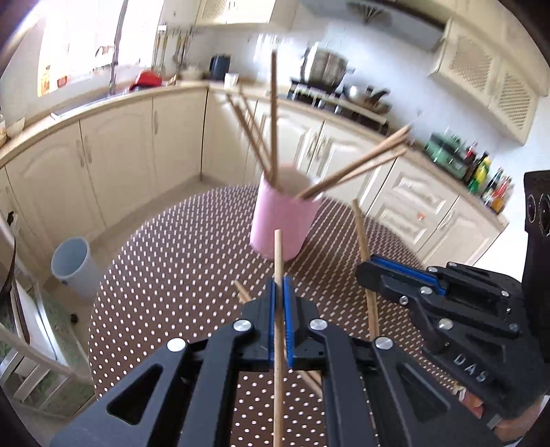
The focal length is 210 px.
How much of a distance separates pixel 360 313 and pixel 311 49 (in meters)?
1.406

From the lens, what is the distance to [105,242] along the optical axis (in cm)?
99.3

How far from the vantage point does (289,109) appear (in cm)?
102.7

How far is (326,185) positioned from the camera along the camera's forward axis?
0.225 metres

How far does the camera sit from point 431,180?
2.830ft

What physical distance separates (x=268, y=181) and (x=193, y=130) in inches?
53.28

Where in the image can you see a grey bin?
(70, 265)

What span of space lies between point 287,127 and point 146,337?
1.171m

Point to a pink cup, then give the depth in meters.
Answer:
[280, 220], 0.258 meters

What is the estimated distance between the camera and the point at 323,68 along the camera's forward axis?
98.3 cm

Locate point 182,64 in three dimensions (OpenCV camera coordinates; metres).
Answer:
(-0.858, -1.493, 1.316)

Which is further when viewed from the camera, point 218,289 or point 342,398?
point 218,289

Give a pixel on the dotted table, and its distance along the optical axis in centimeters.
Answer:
[172, 292], 23.5 centimeters

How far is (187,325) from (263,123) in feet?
3.934

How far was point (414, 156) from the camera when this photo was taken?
857mm

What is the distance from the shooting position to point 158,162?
116.4cm

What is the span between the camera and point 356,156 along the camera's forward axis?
3.299 feet

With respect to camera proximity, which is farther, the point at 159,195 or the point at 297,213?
the point at 159,195

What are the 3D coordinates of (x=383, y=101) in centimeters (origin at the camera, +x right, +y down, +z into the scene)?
(61.3, -74.1, 94.1)

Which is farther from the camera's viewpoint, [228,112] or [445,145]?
[228,112]
